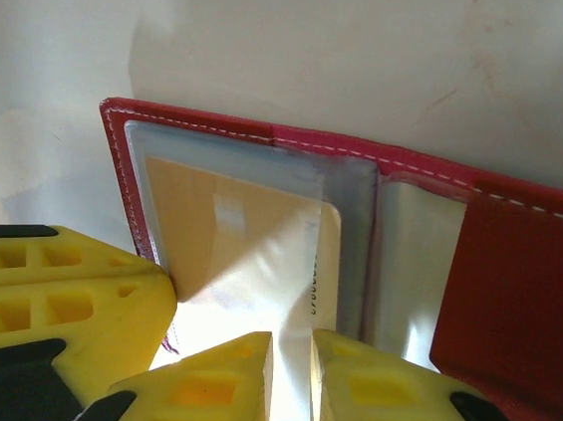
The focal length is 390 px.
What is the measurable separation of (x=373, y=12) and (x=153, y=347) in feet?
0.329

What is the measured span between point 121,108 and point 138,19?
0.97 inches

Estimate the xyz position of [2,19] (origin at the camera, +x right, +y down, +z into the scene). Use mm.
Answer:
(-96, -66, 135)

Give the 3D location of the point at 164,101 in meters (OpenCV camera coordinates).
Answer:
(-0.031, -0.029, 0.105)

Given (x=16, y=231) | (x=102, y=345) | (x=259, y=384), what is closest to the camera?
(x=259, y=384)

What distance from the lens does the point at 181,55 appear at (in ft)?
0.310

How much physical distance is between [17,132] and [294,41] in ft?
0.483

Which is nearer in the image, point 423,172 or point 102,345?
point 423,172

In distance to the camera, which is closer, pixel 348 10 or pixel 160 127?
pixel 348 10

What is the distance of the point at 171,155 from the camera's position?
0.305 ft

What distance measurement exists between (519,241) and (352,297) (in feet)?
0.112

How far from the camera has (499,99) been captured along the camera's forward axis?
6.0 cm

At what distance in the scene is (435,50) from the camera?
0.205ft

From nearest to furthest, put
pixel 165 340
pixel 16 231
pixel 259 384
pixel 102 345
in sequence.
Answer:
pixel 259 384 → pixel 102 345 → pixel 16 231 → pixel 165 340

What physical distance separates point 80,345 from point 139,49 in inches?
2.92

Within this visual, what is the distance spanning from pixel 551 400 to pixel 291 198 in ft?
0.198

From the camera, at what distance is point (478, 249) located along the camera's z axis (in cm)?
6.8

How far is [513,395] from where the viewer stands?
74 mm

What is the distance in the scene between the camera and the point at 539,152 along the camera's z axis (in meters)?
0.060

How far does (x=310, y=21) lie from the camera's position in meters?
0.073

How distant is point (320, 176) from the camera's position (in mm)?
73

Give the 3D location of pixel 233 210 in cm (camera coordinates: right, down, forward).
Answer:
(-1.1, 0.0, 8.7)

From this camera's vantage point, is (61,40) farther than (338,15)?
Yes
